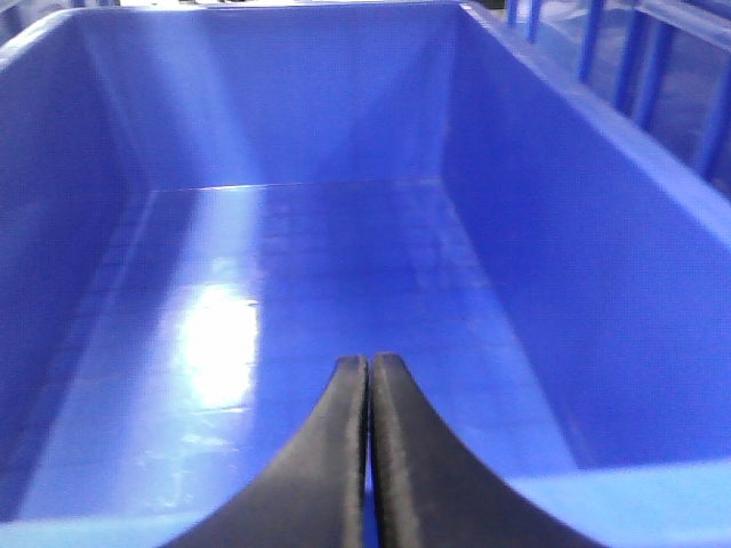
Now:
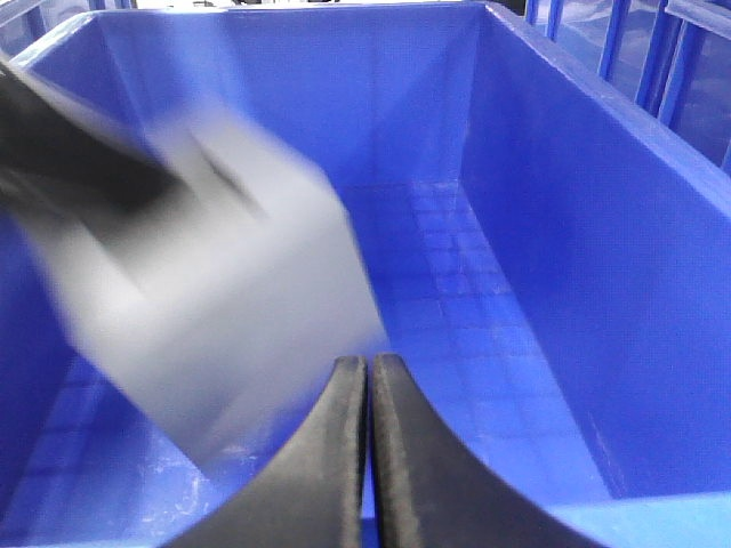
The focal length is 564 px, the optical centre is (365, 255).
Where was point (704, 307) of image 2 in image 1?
[668, 301]
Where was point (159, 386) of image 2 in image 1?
moved
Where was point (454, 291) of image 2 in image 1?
[434, 286]
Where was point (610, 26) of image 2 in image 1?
[586, 25]
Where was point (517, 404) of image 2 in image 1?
[495, 395]
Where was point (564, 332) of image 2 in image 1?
[540, 325]
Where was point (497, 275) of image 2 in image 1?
[476, 270]
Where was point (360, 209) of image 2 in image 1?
[342, 205]
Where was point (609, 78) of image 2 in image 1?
[587, 74]
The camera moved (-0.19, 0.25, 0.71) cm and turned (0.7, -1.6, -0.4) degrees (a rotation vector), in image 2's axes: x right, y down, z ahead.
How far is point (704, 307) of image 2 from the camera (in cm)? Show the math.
In image 1: (668, 301)
Lens distortion: small
Corrected for the turn = (668, 301) rotated by (-0.7, 1.6, 0.4) degrees = (689, 311)
Disparity in x = 689 − 704 = -15 px
Pixels from centre = 689 − 365 = 324 px
Depth = (focal length × move right − pixels from centre × move ahead) ÷ disparity = (564 × (-0.19) − 324 × 0.71) ÷ (-15) = (-107.16 − 230.04) ÷ (-15) = -337.2 ÷ (-15) = 22.5 cm
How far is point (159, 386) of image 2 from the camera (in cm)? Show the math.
In image 1: it moved, so can't triangulate
Depth by eye ≈ 17.5 cm
